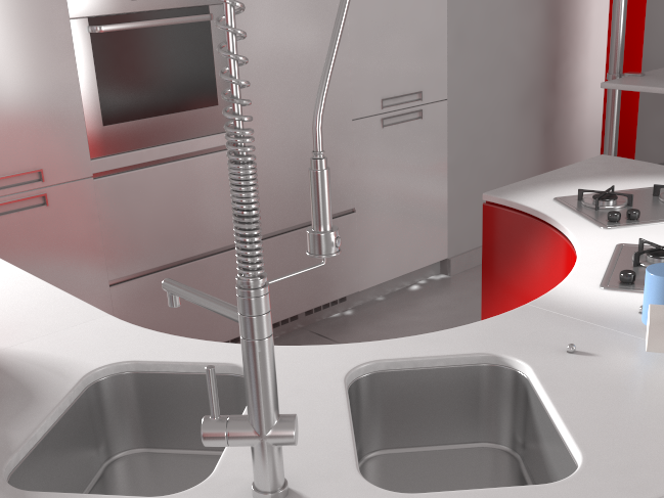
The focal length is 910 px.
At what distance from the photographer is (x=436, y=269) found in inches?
177

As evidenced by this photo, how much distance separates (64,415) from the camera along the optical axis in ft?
4.90

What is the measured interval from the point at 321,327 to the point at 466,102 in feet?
4.20

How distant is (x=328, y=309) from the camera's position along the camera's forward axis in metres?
4.04

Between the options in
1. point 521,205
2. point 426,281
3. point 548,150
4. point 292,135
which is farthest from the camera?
point 548,150

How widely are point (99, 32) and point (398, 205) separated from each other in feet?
5.39

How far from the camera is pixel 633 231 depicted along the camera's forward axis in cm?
219

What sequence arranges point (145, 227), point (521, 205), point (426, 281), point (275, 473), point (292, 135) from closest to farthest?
point (275, 473) → point (521, 205) → point (145, 227) → point (292, 135) → point (426, 281)

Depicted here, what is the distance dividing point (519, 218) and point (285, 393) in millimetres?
1207

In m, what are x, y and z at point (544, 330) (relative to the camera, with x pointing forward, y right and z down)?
(1.66, 0.39, 0.15)

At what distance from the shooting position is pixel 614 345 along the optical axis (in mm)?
1589

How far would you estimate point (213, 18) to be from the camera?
3.28 m

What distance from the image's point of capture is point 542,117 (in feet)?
15.5

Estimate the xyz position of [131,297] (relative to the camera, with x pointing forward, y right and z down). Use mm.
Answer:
(3279, -725, 175)

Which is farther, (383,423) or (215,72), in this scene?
(215,72)

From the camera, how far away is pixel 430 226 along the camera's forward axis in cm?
431

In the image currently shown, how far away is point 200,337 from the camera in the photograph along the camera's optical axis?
3.52 metres

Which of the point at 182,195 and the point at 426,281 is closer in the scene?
the point at 182,195

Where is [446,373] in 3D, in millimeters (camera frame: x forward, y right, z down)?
(1590, 202, 220)

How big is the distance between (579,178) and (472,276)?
180 centimetres

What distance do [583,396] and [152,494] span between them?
0.74 metres

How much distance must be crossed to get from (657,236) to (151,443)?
126 cm

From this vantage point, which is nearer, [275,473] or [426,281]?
[275,473]
